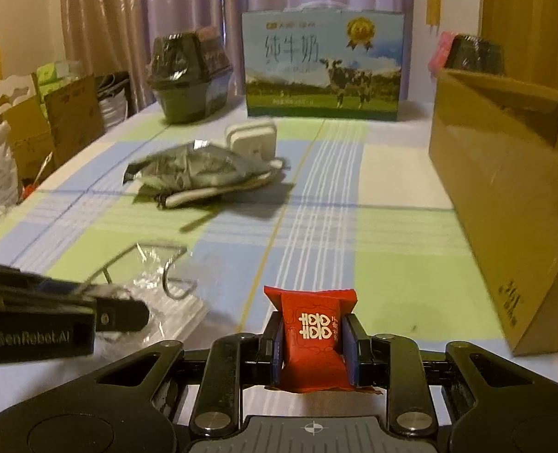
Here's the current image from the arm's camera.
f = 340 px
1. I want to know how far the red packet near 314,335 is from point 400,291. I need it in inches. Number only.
5.7
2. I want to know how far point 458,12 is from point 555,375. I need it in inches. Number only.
34.1
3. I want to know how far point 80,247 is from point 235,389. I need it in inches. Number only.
12.7
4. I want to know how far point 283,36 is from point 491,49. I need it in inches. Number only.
13.5
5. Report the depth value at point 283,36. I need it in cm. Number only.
51.6
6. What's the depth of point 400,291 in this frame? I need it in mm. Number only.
246
